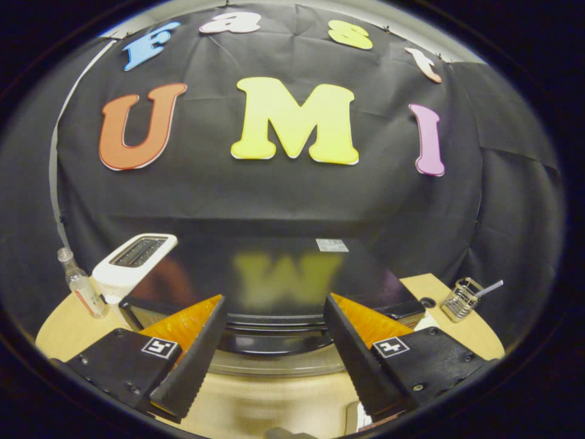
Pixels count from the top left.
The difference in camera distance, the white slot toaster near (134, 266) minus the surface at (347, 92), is -10.6 inches.
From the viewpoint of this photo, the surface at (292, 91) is 18.3 inches away.
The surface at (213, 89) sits 16.7 inches from the camera.
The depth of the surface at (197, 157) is 18.3 inches.
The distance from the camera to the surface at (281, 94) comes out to 18.1 inches.
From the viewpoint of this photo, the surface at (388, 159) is 20.9 inches away.
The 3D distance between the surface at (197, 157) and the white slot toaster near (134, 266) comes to 14.8 inches.
